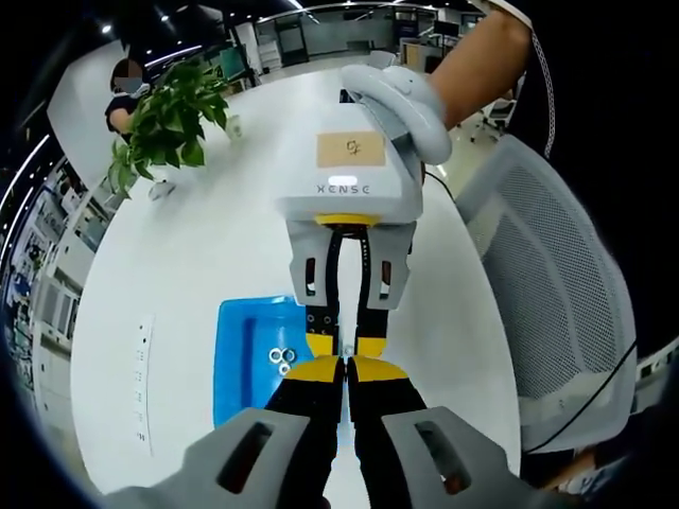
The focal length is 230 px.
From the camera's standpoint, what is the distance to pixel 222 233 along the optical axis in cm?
38.0

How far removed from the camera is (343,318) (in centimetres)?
27.2

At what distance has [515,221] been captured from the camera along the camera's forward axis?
0.27 meters

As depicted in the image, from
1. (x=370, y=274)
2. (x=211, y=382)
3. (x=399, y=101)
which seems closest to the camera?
(x=399, y=101)

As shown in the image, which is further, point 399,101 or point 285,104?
point 285,104

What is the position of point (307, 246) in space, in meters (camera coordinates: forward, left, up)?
(0.153, 0.025, 0.006)

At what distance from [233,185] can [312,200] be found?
473 mm

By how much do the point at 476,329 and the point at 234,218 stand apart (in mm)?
445

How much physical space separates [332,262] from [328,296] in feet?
0.08

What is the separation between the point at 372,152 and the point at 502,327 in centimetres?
28.5

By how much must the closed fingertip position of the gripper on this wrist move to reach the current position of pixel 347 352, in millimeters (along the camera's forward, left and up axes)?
(133, -1, -57)

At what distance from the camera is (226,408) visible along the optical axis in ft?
0.61

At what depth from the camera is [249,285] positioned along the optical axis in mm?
313

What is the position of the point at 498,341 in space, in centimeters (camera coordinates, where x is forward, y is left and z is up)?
(22.3, -19.9, -11.2)

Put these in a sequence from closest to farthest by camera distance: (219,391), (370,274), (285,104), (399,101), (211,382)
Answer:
(399,101)
(370,274)
(219,391)
(211,382)
(285,104)

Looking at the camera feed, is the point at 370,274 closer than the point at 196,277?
Yes

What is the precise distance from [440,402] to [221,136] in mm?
980

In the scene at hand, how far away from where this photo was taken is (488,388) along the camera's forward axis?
19.4 cm

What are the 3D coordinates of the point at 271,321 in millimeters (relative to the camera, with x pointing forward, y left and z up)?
(275, 96, -88)

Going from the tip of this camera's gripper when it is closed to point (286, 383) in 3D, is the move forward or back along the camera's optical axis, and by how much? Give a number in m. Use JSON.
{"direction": "back", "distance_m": 0.039}

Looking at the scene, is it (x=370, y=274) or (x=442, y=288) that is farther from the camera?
(x=442, y=288)

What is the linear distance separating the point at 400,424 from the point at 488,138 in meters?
2.61

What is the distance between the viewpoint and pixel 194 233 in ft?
1.29

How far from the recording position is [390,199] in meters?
0.08

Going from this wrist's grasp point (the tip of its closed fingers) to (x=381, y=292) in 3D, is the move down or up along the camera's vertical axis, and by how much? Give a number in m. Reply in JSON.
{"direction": "up", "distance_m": 0.033}

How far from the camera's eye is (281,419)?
0.170 feet

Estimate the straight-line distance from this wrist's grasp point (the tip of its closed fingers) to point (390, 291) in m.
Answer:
0.06
